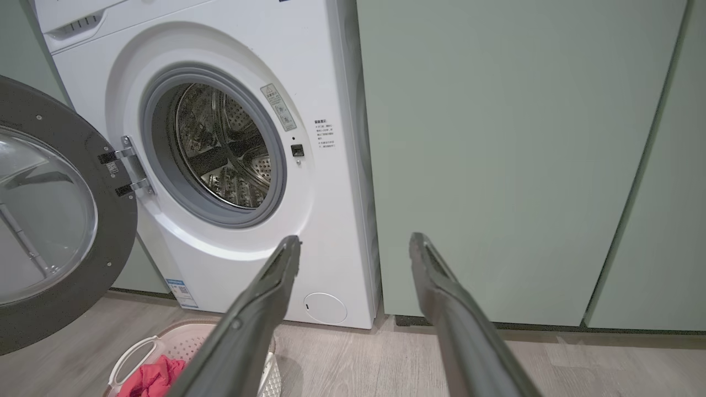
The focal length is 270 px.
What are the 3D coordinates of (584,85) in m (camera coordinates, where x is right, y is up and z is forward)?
(0.321, 0.160, 0.361)

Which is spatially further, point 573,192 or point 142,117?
point 142,117

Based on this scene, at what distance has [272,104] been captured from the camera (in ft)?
1.544

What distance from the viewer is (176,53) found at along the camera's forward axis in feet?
1.517

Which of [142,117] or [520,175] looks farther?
[142,117]

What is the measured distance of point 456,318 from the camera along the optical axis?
0.069m

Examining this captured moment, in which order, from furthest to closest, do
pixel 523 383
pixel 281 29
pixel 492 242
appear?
pixel 492 242, pixel 281 29, pixel 523 383

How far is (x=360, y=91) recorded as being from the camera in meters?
0.432

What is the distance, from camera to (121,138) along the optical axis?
57.2 cm

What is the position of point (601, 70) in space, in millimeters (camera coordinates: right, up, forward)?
(337, 178, 350)

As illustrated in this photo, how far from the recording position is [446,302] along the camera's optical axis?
73 millimetres

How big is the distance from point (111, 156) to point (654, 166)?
3.207 ft

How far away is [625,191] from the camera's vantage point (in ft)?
1.351

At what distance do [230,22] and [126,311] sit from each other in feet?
3.274

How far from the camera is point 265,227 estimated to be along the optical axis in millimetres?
611

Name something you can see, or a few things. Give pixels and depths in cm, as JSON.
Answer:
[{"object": "door", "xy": [49, 215], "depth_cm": 47.1}, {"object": "basket", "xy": [187, 341], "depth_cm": 59.8}]

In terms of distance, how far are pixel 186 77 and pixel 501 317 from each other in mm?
786

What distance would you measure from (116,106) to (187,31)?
9.93 inches
